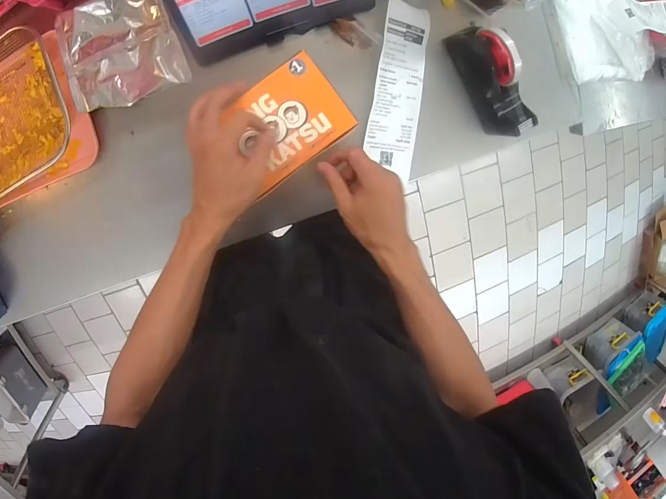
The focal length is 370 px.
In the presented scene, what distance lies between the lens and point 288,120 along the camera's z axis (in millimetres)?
405

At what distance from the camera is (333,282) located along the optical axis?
42.7 centimetres

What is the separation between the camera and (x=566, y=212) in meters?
1.65

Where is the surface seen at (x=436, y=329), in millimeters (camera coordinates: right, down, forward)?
(117, 89, 394)

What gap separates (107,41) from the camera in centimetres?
36.2

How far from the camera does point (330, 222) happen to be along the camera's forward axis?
0.53 metres

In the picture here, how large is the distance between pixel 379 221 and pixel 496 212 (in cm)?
143.1

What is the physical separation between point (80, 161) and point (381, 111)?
0.44 m

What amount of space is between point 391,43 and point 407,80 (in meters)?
0.06

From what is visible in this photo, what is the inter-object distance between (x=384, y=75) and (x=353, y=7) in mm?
103

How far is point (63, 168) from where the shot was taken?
1.361 ft

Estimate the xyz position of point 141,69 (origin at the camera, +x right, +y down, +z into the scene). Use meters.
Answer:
(-0.247, -0.238, 0.390)

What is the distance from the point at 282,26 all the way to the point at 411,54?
18.0 centimetres

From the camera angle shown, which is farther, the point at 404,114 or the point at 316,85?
the point at 404,114

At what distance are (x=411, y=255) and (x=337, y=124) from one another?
175 mm

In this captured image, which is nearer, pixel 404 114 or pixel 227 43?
pixel 227 43

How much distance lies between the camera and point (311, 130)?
1.361 feet

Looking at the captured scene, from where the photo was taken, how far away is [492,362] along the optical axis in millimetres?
1748

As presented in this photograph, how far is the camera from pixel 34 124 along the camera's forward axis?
1.237 feet

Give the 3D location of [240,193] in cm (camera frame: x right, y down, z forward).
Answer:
(-9.6, -5.9, 37.1)
